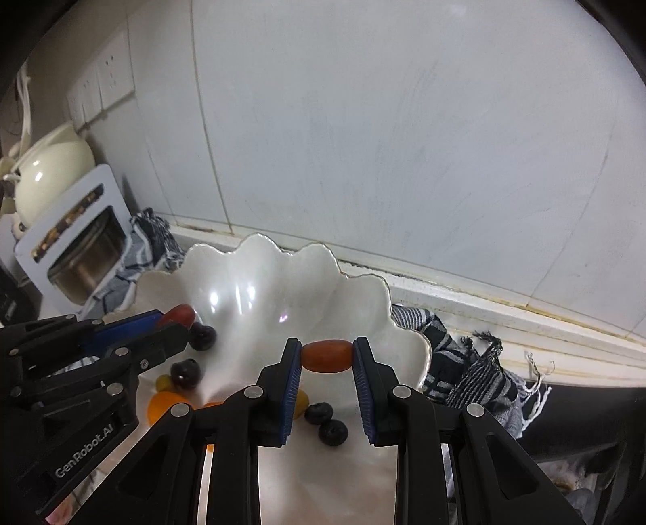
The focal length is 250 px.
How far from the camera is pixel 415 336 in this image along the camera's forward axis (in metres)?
0.164

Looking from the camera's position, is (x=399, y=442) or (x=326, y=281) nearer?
(x=399, y=442)

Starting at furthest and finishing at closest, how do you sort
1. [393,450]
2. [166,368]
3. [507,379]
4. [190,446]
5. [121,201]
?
[121,201], [166,368], [507,379], [393,450], [190,446]

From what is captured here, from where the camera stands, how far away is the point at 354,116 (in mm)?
144

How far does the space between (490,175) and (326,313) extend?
0.177m

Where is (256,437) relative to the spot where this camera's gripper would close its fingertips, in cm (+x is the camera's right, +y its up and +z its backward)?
(-2.3, -1.4, 6.5)

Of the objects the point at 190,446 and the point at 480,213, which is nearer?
the point at 190,446

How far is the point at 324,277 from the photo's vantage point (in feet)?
0.725

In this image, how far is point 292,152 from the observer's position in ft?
0.590

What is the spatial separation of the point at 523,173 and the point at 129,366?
0.253 m

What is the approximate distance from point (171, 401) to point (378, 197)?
8.95 inches

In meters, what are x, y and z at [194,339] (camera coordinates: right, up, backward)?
(-0.124, -0.059, -0.205)

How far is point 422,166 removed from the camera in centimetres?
15.4

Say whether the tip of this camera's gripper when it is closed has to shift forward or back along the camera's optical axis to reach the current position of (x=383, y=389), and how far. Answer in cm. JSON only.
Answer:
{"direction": "back", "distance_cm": 4.9}

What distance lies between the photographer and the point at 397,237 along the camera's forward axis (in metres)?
0.208

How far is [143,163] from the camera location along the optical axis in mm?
233

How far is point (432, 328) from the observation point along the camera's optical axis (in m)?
0.215

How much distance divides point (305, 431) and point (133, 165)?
0.381 m

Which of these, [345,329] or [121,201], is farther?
[121,201]

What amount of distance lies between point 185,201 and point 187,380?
20.9cm

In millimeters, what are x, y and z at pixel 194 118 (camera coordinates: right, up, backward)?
(-125, 149, -174)

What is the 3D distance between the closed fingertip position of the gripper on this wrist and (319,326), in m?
0.096

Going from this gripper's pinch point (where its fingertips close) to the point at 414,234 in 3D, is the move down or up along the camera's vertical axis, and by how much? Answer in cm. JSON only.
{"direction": "up", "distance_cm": 7.2}

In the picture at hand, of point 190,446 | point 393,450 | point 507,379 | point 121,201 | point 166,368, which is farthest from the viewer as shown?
point 121,201

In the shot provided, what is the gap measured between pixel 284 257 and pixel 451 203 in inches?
6.04

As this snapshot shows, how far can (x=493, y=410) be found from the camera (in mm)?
146

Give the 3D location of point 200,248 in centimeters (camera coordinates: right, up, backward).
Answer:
(-12.3, 2.8, -22.0)
